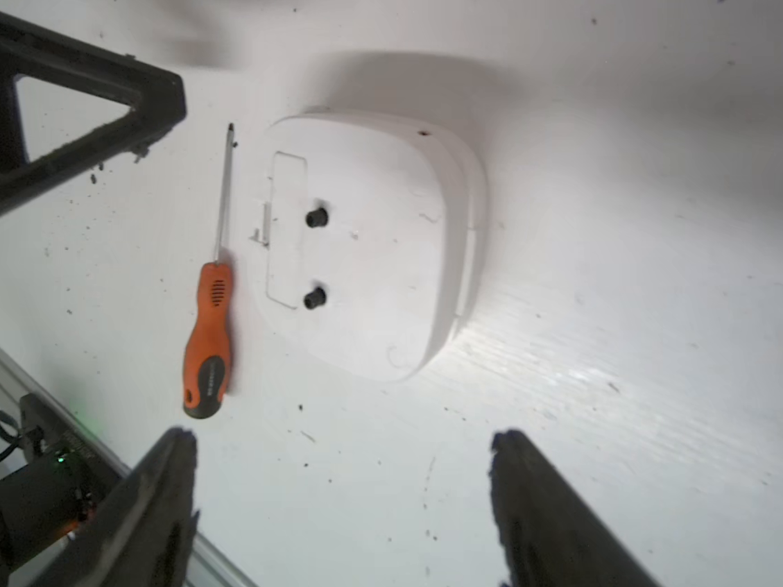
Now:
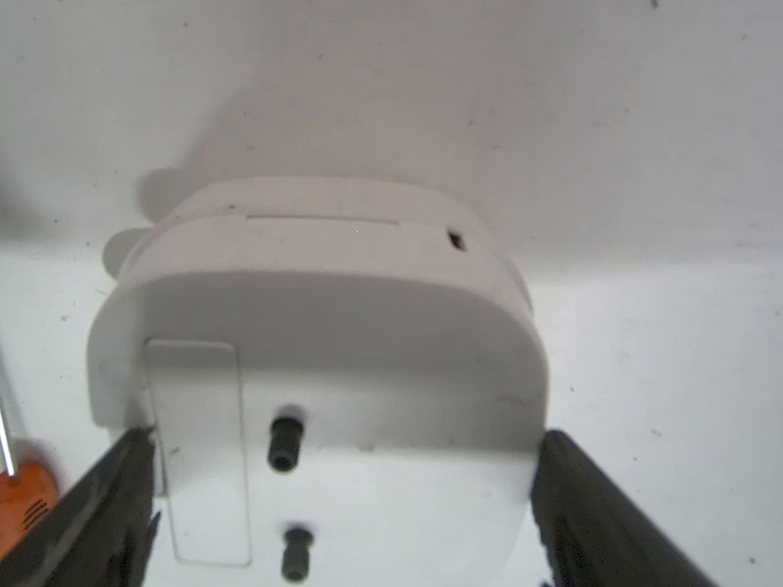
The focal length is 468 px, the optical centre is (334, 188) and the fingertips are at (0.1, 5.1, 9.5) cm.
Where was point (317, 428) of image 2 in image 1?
[334, 217]
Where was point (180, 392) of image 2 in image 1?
[283, 183]
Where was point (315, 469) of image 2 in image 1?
[331, 245]
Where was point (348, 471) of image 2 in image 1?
[346, 250]
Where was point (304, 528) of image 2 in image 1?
[322, 288]
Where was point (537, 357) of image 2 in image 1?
[441, 193]
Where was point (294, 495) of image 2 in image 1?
[320, 260]
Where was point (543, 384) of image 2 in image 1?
[443, 211]
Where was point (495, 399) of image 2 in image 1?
[417, 215]
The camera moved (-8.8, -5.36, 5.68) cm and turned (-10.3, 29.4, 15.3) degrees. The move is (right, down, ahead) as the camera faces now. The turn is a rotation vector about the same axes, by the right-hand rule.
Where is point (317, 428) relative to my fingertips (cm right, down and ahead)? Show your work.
Match in image 1: (334, 217)
Lens distortion: small
With the camera's turn undone = (334, 217) rotated by (10.3, -29.4, -15.3) degrees = (69, 165)
Shift in y = 165 - 428 = -263 px
Pixels from centre = 165 - 188 = -23 px
Depth = (focal length * move down - pixels from centre * move ahead) / shift = (468 * (-5.36) - (-23) * 5.68) / (-263) = (-2508.48 - (-130.64)) / (-263) = -2377.84 / (-263) = 9.0 cm
Right of the camera: about -0.3 cm
Down from the camera: about 4.3 cm
From the fingertips = (right, down, depth) - fingertips = (-0.3, 4.3, 9.0) - (0.1, 5.1, 9.5) = (-0.4, -0.8, -0.5) cm
If I closed now, would that point be between the fingertips? yes
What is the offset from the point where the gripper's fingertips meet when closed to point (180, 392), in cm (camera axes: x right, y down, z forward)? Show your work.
Match in image 1: (283, 183)
Lens distortion: small
With the camera's turn undone = (283, 183) rotated by (10.3, -29.4, -15.3) degrees = (-15, 141)
Shift in y = 141 - 392 = -251 px
Pixels from centre = 141 - 188 = -47 px
Depth = (focal length * move down - pixels from centre * move ahead) / shift = (468 * (-5.36) - (-47) * 5.68) / (-251) = (-2508.48 - (-266.96)) / (-251) = -2241.52 / (-251) = 8.9 cm
Right of the camera: about -2.9 cm
Down from the camera: about 3.6 cm
From the fingertips = (right, down, depth) - fingertips = (-2.9, 3.6, 8.9) - (0.1, 5.1, 9.5) = (-3.0, -1.5, -0.6) cm
If I closed now, would that point be between the fingertips? maybe
